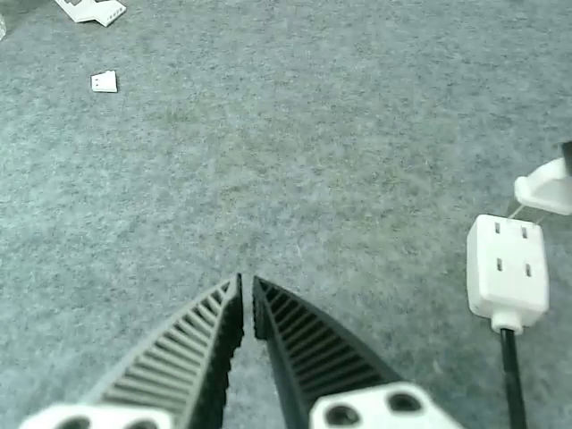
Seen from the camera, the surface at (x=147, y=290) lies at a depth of 21 centimetres.
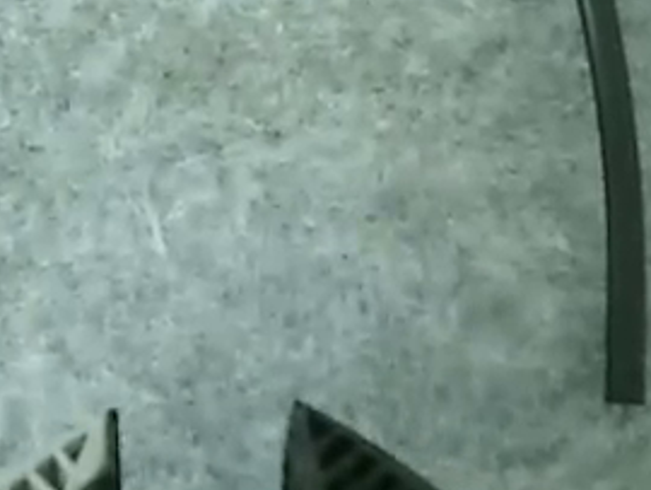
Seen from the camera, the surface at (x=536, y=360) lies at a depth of 16 centimetres.
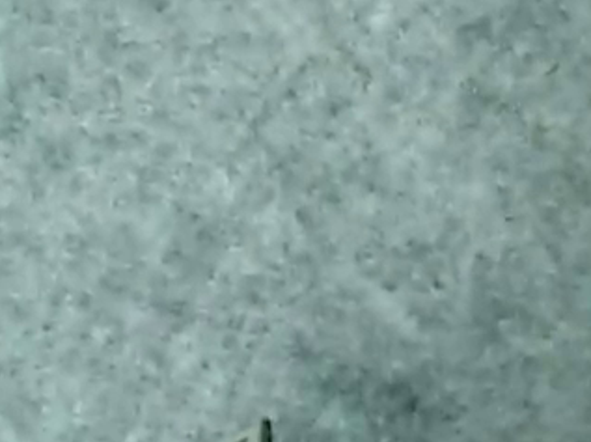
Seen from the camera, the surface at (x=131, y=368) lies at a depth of 14 centimetres.
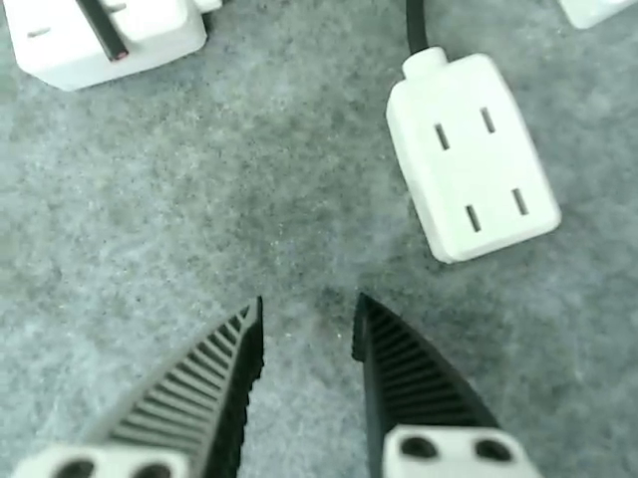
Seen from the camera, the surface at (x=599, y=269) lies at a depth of 13 centimetres.
